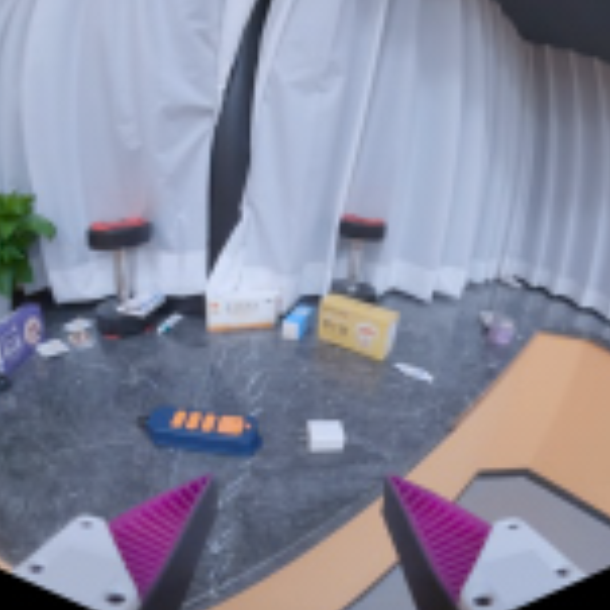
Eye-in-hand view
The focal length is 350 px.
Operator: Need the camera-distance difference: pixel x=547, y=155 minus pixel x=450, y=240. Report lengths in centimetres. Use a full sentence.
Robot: Along the optical axis, pixel x=547, y=155 is offset behind pixel x=450, y=240 by 26 centimeters.
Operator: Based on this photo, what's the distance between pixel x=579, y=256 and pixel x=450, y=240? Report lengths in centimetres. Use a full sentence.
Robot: The actual distance between pixel x=579, y=256 and pixel x=450, y=240 is close to 102 centimeters.
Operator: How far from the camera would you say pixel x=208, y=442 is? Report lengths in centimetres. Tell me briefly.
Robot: The distance from the camera to pixel x=208, y=442 is 46 centimeters.
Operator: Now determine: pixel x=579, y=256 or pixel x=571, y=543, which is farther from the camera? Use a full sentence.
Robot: Comparing how far pixel x=579, y=256 and pixel x=571, y=543 are from the camera, the farther is pixel x=579, y=256.
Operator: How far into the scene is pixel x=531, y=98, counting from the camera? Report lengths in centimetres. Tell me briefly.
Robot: The camera's distance to pixel x=531, y=98 comes out to 133 centimeters.
